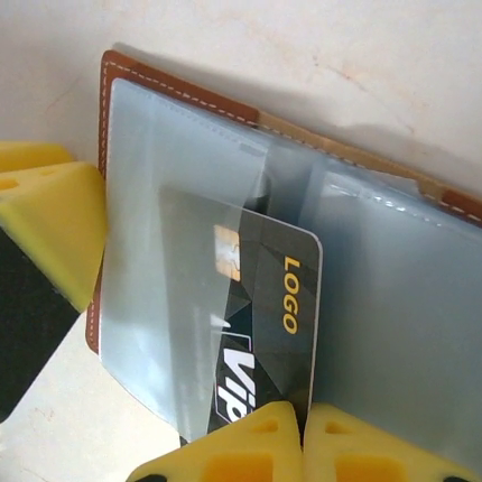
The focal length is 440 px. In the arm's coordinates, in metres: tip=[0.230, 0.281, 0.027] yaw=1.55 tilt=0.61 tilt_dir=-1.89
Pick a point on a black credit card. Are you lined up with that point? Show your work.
Black credit card: at (268, 304)
Going straight down, the gripper lands at: (333, 399)
Error right in the image ≈ -0.012 m
Error up in the image ≈ 0.025 m
Image right, in the arm's axes = (cos(yaw), sin(yaw)) = (cos(1.55), sin(1.55)) = (0.021, 1.000)
Image up, in the arm's axes = (-sin(yaw), cos(yaw)) = (-1.000, 0.021)
Move = error right × image right + error up × image up = -0.012 × (0.021, 1.000) + 0.025 × (-1.000, 0.021) = (-0.025, -0.011) m
Target = tip + move = (0.230, 0.281) + (-0.025, -0.011) = (0.205, 0.270) m
Length of the move = √((-0.025)² + (-0.011)²) = 0.027 m
Lined up (within 0.02 m)? 0.027 ≥ 0.02, so no
